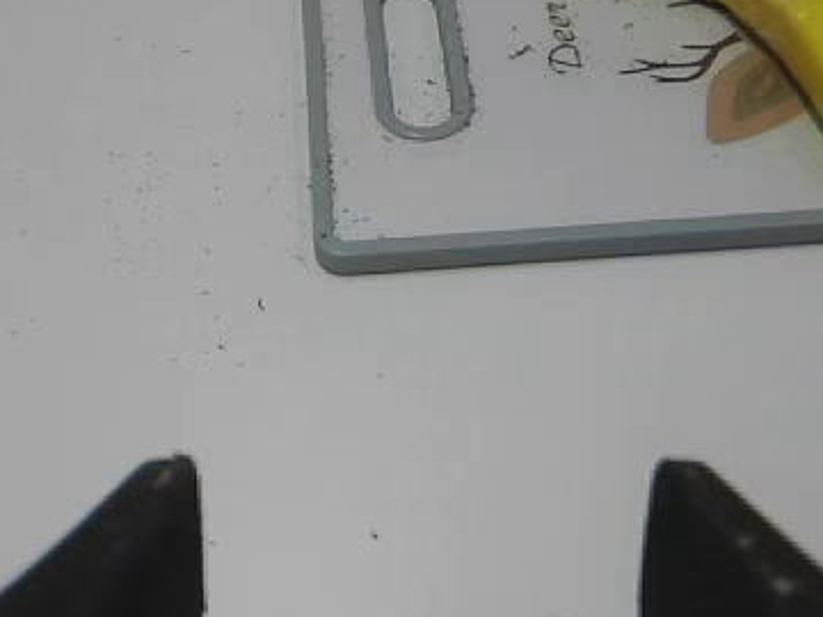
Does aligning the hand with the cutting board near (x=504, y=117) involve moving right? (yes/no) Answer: yes
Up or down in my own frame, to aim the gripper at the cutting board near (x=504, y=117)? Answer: down
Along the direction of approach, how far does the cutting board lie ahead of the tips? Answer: 35.2 cm
